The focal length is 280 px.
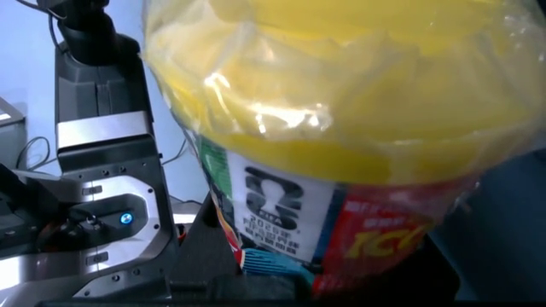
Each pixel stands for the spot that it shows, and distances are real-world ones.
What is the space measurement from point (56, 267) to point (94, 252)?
0.137 ft

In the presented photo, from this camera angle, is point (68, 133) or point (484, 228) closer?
point (484, 228)

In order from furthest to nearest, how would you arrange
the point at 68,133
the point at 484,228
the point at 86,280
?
the point at 68,133, the point at 86,280, the point at 484,228

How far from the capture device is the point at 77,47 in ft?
1.573

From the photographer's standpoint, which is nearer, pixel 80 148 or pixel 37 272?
pixel 37 272

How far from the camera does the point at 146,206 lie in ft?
1.380

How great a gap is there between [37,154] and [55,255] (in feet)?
4.995

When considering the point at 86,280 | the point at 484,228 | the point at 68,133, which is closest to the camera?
the point at 484,228

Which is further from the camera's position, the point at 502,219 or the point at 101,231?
the point at 101,231

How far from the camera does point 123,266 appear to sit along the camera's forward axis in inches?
14.53

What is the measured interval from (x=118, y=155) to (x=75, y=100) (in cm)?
12.7

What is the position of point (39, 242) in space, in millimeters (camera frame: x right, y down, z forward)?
(-269, 104, 322)

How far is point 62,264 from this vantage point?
343 mm

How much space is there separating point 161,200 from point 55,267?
14.9 centimetres

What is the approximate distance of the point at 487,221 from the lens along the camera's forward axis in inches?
11.10

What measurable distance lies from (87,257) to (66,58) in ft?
1.187

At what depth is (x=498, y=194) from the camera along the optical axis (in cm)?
29.5

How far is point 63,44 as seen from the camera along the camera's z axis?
19.61 inches

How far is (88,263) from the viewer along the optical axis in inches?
14.24

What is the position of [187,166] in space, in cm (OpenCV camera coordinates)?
(-39.1, 6.2, 129.9)

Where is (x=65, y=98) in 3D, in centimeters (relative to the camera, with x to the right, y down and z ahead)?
(-35.4, -9.5, 47.6)

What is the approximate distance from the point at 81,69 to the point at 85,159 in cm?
17.6

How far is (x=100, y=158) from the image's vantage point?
0.452 metres
